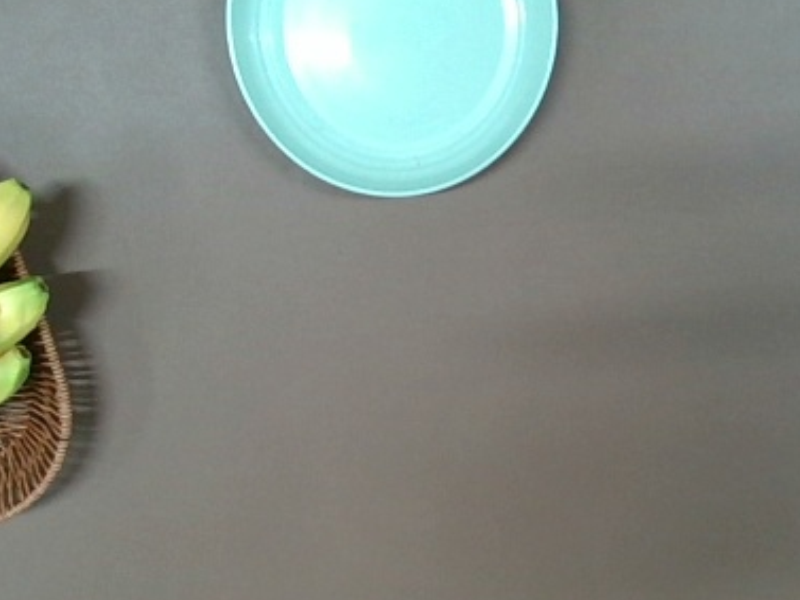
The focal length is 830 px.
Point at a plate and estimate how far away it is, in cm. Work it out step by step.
Position in the image: (391, 18)
Opposite edges: (228, 25), (557, 25)
Apparent span = 557 - 228 = 329 px
Physical span ~ 19.9 cm
Depth = focal length * physical span / apparent span = 830 * 19.9 / 329 = 50.2 cm
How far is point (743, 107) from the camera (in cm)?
53.2
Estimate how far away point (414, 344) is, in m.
0.577
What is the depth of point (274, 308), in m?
0.568
